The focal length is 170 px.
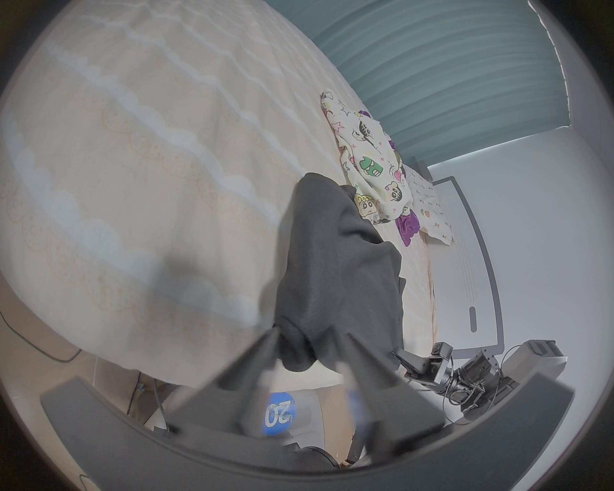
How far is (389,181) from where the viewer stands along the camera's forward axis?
281mm

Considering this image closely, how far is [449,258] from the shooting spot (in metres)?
0.942

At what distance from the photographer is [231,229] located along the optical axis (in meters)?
0.104

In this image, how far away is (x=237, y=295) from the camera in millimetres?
98

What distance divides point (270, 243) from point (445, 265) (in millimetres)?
1293

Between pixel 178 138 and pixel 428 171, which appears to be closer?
pixel 178 138

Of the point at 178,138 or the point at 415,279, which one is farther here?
the point at 415,279

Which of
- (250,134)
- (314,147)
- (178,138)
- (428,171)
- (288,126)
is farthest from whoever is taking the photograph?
(428,171)

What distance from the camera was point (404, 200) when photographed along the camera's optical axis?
0.285 m

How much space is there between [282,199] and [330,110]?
25.6 centimetres

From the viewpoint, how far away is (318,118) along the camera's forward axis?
9.52 inches

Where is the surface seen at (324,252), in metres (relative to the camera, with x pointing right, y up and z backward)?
(0.012, -0.005, -0.110)

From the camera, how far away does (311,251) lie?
105mm

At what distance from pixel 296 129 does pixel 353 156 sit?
0.126 meters

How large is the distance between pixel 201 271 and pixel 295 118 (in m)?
0.217

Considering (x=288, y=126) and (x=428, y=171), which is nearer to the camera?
(x=288, y=126)

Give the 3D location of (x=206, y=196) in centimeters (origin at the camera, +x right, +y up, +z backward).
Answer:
(-6.4, 3.2, -9.5)

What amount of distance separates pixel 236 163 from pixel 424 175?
5.991 feet

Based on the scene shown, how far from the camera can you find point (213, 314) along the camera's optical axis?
0.280 ft

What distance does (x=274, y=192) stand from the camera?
14.0cm

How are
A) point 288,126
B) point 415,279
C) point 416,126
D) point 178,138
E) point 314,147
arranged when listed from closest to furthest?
1. point 178,138
2. point 288,126
3. point 314,147
4. point 415,279
5. point 416,126

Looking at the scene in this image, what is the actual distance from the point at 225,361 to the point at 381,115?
5.969ft

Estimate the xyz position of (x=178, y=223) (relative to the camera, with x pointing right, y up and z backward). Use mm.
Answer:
(-73, 13, -80)
